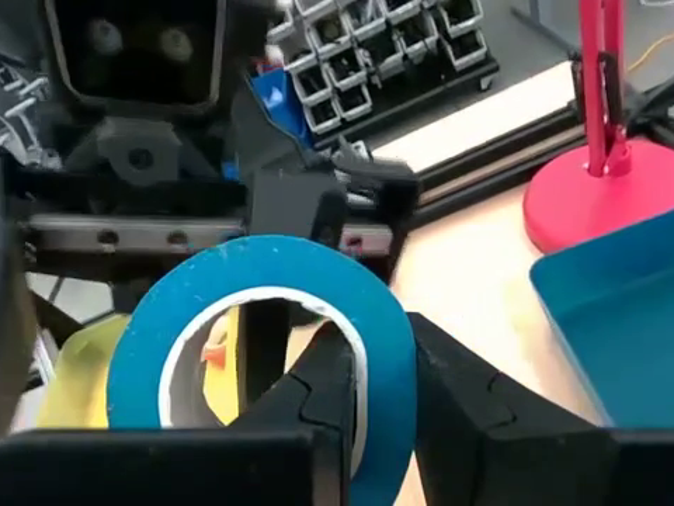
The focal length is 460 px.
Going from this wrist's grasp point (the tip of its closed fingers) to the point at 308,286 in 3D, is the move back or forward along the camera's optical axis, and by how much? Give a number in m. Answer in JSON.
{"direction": "back", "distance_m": 0.027}

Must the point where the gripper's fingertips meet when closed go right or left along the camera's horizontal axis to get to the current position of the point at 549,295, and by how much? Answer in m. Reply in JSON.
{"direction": "right", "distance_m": 0.169}

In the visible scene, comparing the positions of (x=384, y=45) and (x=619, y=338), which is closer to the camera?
(x=619, y=338)

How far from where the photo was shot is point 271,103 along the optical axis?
7.160 ft

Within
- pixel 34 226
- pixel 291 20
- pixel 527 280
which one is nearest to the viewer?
pixel 34 226

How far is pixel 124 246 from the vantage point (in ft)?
0.461

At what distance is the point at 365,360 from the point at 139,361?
0.041 meters

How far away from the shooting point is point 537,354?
0.380 metres

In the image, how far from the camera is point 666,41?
1867mm

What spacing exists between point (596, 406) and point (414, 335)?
0.300 m

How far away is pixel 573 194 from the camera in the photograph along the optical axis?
0.432 m

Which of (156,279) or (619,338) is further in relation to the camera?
(619,338)

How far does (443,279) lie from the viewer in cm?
47.2

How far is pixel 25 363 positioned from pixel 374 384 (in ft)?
0.299

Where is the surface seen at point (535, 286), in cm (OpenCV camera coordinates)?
(15.7, 2.6, 36.2)

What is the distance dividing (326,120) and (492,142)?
179.2 cm

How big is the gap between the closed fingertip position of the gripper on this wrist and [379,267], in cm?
6.8

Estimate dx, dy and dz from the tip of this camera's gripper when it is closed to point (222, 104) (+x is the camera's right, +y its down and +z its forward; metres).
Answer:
(-0.046, -0.067, 0.038)

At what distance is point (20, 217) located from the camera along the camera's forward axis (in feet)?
0.417

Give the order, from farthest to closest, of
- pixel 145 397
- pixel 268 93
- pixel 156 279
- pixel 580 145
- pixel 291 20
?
pixel 268 93 → pixel 291 20 → pixel 580 145 → pixel 156 279 → pixel 145 397

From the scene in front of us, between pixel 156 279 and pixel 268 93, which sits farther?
pixel 268 93

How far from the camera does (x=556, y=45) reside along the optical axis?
2118mm

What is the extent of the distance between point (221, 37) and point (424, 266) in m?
0.391

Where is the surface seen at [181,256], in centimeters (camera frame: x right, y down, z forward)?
(-5.1, 0.1, 15.0)

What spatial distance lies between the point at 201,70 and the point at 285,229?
5.7 centimetres

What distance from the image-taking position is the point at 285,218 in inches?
5.03

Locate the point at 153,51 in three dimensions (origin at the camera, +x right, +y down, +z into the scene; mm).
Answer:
(-53, -59, 131)
